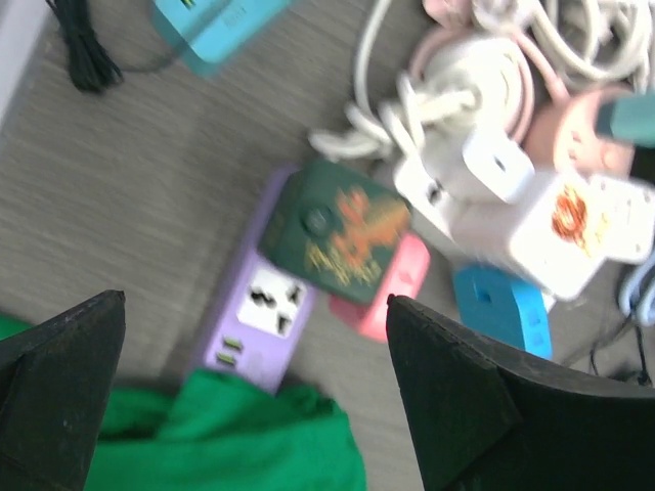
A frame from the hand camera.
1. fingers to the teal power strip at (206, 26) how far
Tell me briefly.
Around 16.4 cm, I'd say.
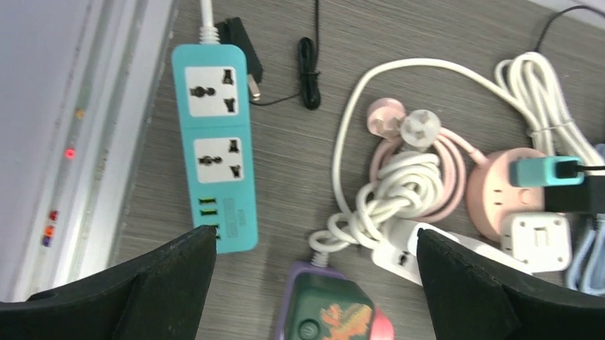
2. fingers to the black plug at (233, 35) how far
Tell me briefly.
Around 20.6 cm, I'd say.
